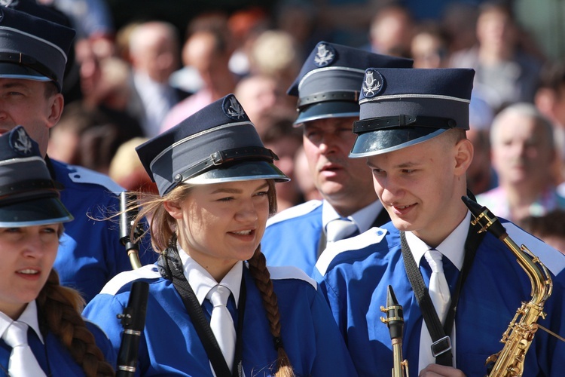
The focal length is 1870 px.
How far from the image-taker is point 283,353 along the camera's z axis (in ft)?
26.4

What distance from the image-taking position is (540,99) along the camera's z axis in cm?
2114

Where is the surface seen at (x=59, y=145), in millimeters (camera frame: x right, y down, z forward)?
(-2008, -389, 16797)

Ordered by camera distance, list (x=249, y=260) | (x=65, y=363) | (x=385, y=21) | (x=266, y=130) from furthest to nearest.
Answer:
(x=385, y=21)
(x=266, y=130)
(x=249, y=260)
(x=65, y=363)

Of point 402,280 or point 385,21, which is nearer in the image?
point 402,280

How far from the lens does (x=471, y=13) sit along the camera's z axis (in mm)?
24297

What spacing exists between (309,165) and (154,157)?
8.79 feet

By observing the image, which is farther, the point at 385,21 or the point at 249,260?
the point at 385,21

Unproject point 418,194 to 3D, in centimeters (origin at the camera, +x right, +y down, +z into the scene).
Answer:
(61, 3, 836)

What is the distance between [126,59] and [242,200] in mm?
15585

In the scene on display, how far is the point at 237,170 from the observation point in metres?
8.08

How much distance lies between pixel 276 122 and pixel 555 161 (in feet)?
10.3

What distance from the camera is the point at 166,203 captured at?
8453 millimetres

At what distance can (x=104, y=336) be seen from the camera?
7684 millimetres

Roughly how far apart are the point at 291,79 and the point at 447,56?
3.24 meters

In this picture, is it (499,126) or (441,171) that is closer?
(441,171)

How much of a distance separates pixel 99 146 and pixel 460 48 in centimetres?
873

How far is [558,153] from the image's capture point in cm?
1802

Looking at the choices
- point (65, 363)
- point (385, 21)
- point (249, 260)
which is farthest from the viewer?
point (385, 21)

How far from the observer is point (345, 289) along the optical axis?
880cm

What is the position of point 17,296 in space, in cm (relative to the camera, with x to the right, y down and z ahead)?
(-101, 41, 710)

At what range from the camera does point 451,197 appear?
866 cm

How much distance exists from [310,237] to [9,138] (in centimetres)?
405
